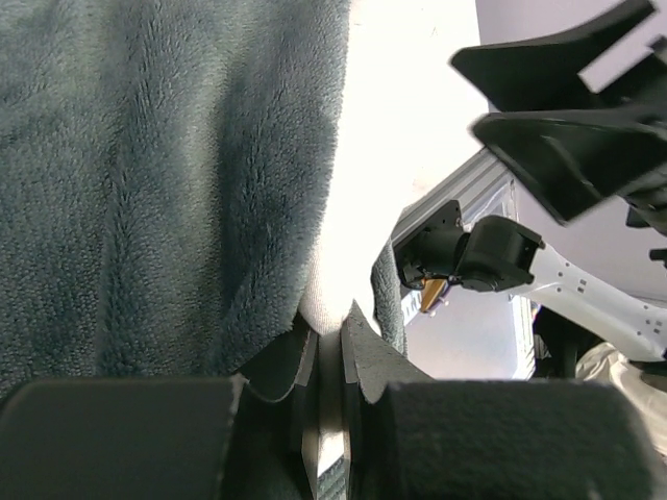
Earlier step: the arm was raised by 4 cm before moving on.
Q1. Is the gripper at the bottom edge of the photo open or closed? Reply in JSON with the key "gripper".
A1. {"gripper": "closed"}

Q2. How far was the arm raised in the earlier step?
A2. The arm was raised by 4 cm.

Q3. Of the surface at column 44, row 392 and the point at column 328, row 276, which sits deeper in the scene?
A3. point at column 328, row 276

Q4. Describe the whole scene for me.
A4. Dark gripper fingers at the bottom of the view are pinching white fabric next to a fuzzy grey cloth. Other dark gripper parts and a white robot arm are visible on the right. The background there is a pale surface with some clutter.

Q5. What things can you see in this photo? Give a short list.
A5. Fuzzy grey fabric, white fabric, black grippers, white robot arm

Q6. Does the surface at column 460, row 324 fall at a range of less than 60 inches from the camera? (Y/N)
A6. Y

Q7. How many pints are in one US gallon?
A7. 8 pints

